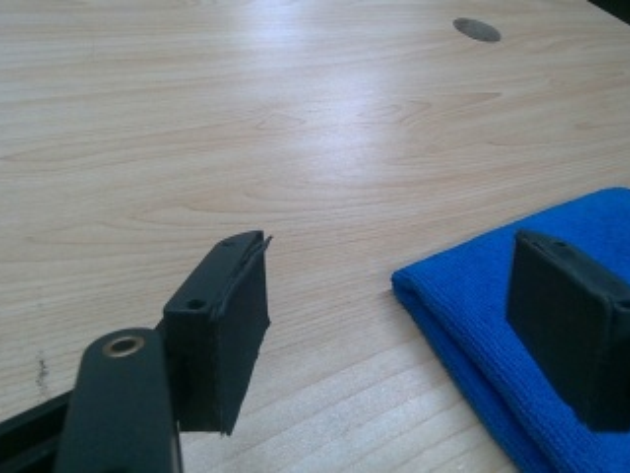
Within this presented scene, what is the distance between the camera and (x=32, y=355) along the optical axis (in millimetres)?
155

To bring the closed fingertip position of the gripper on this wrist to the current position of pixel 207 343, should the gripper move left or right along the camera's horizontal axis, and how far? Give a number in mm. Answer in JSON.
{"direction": "left", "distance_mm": 34}

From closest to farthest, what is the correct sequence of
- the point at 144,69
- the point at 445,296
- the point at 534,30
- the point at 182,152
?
the point at 445,296, the point at 182,152, the point at 144,69, the point at 534,30

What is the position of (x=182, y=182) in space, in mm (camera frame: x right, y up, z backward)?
(-66, 27, -219)

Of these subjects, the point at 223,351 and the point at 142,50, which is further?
the point at 142,50

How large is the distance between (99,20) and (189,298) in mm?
315

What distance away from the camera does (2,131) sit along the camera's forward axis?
0.225m

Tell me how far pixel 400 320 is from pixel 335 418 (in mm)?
52

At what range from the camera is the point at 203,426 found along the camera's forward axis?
7.4 cm

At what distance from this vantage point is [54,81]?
0.257 meters

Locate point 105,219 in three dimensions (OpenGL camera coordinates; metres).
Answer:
(-0.094, 0.007, -0.197)

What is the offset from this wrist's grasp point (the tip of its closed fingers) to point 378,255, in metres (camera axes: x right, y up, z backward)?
(0.014, -0.002, -0.093)

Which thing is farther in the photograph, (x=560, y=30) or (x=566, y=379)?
(x=560, y=30)

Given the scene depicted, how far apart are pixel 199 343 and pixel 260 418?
0.092 m

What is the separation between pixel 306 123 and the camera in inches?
10.48

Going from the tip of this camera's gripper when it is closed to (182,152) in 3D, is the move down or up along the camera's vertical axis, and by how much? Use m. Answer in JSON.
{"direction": "up", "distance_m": 0.052}

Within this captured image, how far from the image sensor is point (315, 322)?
178mm

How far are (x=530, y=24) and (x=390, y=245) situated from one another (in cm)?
38.0

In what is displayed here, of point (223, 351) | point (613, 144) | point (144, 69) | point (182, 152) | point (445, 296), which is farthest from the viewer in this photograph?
point (613, 144)

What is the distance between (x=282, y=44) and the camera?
0.327 metres

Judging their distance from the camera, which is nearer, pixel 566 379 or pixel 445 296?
pixel 566 379

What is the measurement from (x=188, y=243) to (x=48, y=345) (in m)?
0.064

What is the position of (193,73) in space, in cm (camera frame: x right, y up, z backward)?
(-7.9, 10.6, -28.4)

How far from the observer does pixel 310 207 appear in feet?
0.721

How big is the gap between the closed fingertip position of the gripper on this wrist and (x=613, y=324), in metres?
0.057

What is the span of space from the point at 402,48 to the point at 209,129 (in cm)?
19.7

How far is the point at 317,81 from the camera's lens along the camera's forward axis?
300 millimetres
